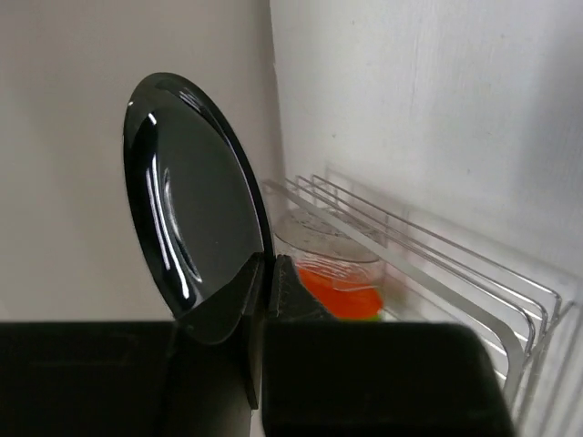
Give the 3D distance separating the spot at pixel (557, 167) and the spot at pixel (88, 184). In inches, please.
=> They're about 23.4 inches apart.
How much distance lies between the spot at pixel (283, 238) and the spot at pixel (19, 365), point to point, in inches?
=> Just about 15.7 inches.
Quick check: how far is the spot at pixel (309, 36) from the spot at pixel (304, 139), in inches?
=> Approximately 6.2 inches.
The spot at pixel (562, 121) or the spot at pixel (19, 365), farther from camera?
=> It's the spot at pixel (562, 121).
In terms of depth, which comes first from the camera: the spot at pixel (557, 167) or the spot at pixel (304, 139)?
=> The nearer one is the spot at pixel (557, 167).
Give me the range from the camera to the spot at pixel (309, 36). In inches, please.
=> The spot at pixel (309, 36) sits about 19.5 inches away.
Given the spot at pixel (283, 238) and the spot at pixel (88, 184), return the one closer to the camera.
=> The spot at pixel (283, 238), by the look of it.
